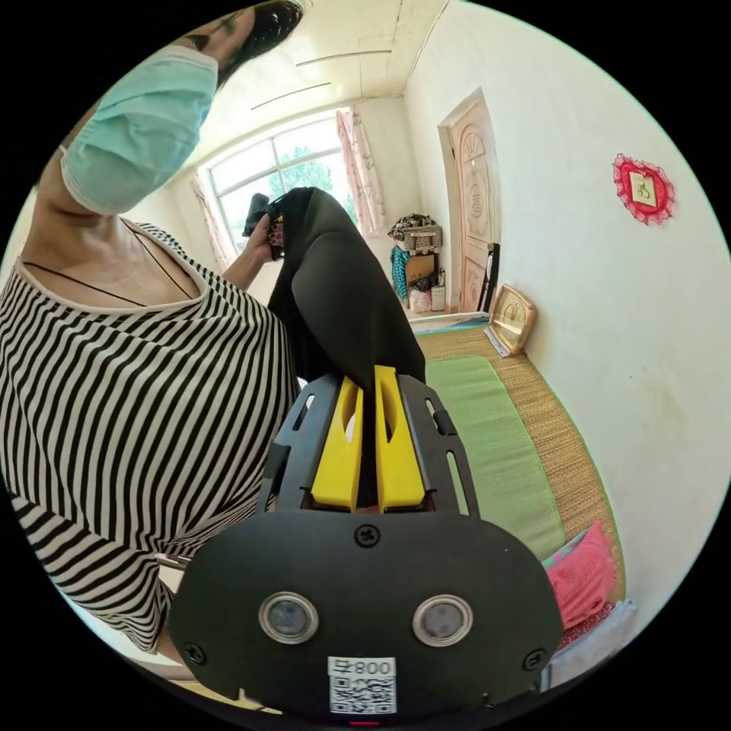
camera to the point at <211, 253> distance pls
Approximately 3.09 meters.
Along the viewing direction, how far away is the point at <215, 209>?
Roughly 2.67 meters from the viewpoint.
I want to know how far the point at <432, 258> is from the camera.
2.29 meters.
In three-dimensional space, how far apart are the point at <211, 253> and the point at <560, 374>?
About 5.07 meters.
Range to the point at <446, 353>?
Around 1.21 meters.
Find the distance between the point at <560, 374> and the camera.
It's 0.75 meters away.
